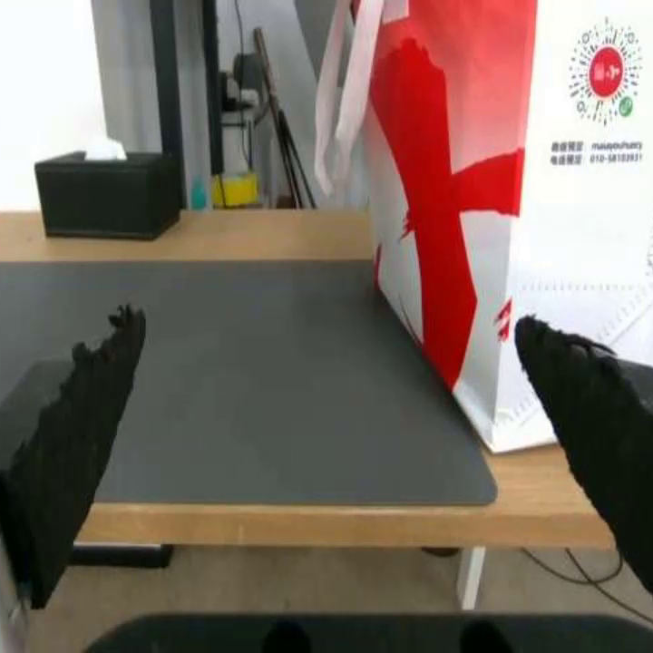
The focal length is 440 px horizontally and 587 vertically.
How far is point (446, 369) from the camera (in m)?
0.349
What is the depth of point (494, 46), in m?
0.269
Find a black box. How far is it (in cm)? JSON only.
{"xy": [129, 198], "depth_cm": 71.4}
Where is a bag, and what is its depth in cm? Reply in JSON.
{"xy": [546, 134], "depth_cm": 26.7}
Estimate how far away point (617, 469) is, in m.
0.089
